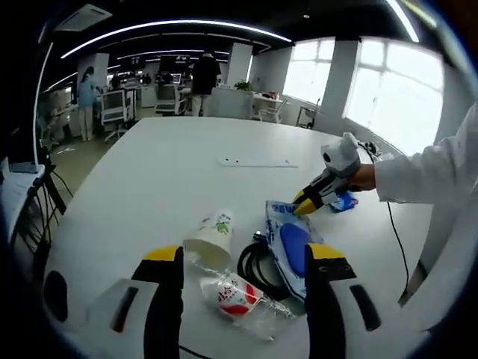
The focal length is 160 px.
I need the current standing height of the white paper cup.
~2.5 in
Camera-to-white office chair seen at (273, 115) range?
~102.2 in
